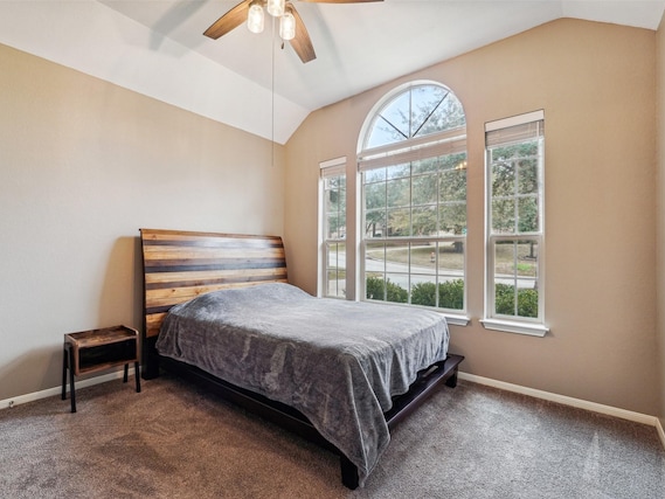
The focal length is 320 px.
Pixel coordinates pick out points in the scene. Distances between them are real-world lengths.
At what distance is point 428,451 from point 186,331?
2.07 m

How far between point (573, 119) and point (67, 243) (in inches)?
167

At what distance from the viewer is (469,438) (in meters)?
2.12

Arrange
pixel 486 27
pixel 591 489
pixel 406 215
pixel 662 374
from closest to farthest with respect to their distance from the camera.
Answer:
pixel 591 489, pixel 662 374, pixel 486 27, pixel 406 215

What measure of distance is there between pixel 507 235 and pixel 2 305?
13.6ft

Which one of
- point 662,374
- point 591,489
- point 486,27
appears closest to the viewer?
point 591,489

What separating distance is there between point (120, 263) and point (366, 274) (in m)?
2.59

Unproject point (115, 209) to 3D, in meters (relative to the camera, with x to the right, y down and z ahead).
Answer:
(-2.05, -0.37, 2.93)

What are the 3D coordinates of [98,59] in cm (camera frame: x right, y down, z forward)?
(-205, -166, 271)

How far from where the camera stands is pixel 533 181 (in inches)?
112

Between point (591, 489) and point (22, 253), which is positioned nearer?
point (591, 489)

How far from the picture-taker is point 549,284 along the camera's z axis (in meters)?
2.69

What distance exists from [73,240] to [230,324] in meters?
1.61

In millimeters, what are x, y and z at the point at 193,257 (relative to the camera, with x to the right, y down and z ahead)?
(-1478, 86, 3331)

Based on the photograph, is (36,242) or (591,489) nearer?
(591,489)

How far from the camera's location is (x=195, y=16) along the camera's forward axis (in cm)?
256

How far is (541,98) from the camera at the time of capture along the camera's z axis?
2734 mm

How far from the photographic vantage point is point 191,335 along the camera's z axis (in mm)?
2697

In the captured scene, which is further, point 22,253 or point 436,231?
point 436,231

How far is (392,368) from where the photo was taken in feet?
6.71

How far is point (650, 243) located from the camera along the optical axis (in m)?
2.33

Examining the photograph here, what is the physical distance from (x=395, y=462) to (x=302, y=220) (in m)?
3.11

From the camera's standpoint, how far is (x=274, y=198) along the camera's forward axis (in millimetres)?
4483
